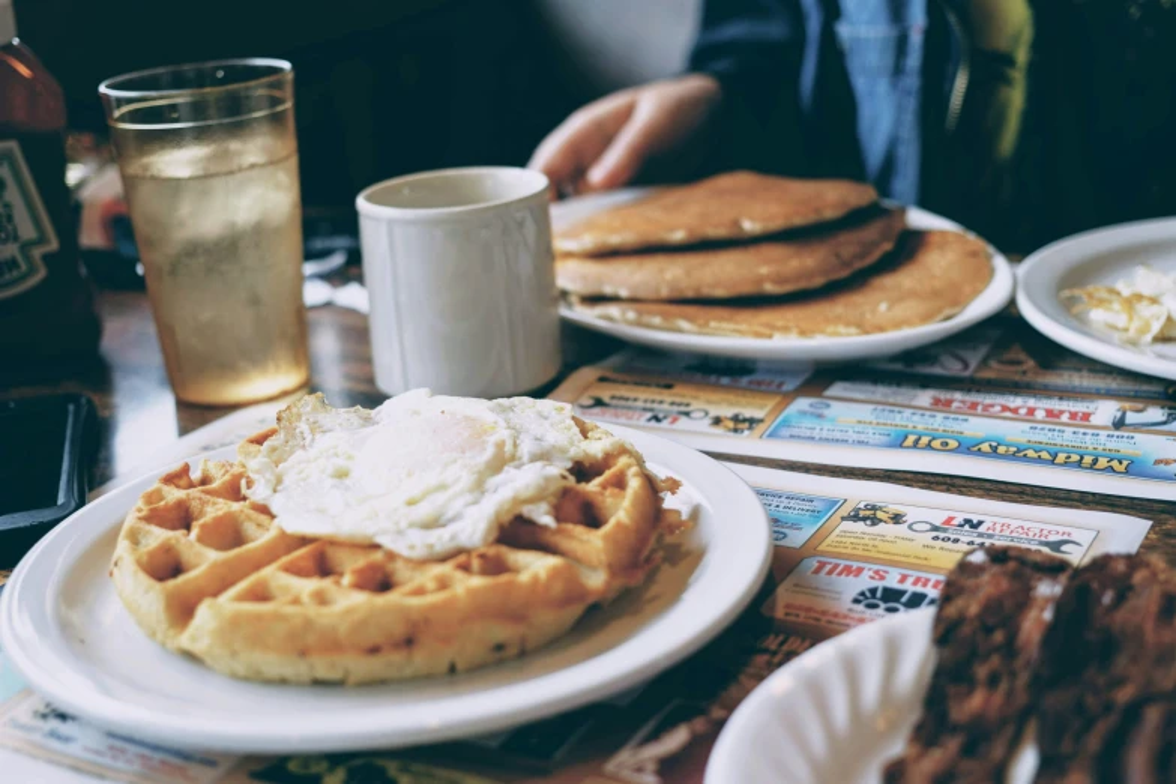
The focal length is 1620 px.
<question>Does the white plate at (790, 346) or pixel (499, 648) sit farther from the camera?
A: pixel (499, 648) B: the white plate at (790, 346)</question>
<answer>B</answer>
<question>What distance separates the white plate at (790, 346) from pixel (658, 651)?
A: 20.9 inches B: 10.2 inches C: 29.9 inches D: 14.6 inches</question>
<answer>B</answer>
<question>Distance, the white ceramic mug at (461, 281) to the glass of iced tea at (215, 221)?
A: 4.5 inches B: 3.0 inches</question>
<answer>A</answer>
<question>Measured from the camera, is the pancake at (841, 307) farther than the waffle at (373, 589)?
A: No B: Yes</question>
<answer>B</answer>
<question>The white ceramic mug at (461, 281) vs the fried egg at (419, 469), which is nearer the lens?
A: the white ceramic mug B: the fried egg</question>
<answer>B</answer>
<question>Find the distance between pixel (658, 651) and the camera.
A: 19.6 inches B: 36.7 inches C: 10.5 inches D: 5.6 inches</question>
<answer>A</answer>
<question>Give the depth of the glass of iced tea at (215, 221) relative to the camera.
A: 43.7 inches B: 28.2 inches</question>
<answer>B</answer>
